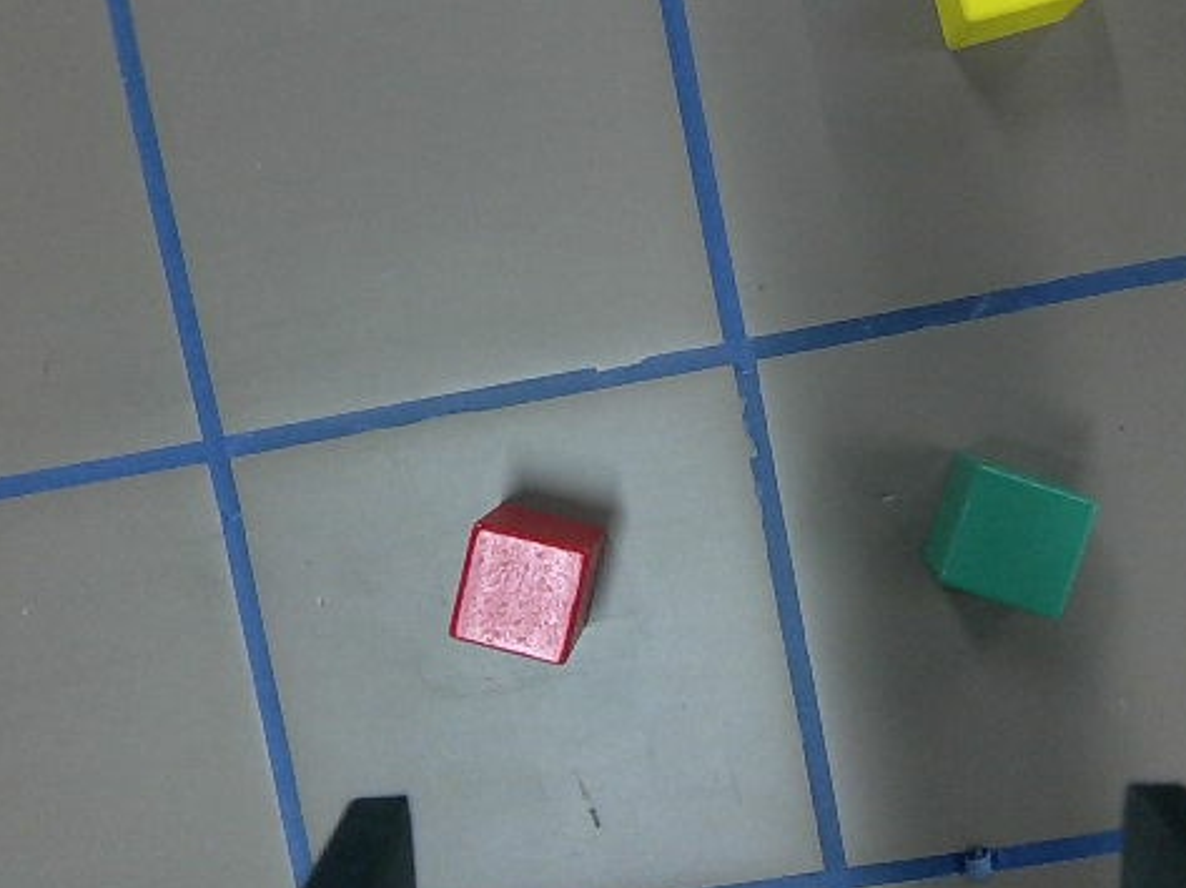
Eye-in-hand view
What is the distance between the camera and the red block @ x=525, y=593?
46.6 centimetres
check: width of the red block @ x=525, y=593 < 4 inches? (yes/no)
Yes
